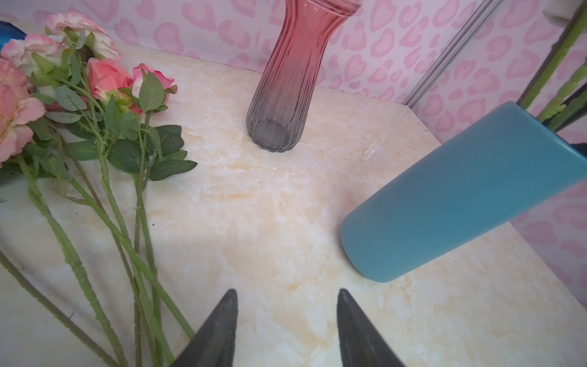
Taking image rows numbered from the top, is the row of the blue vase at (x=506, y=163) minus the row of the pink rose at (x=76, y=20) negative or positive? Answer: Positive.
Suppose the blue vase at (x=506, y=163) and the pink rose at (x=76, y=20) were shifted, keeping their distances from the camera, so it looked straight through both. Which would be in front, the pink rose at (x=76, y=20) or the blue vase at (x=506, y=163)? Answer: The blue vase.
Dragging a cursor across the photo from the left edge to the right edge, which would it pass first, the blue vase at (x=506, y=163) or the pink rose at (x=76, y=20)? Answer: The pink rose.
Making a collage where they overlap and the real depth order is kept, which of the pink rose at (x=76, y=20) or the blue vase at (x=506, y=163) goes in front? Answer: The blue vase.
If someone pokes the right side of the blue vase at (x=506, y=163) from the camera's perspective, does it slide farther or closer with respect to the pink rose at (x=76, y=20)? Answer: Closer.
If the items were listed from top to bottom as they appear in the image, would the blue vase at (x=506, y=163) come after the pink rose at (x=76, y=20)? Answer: Yes.
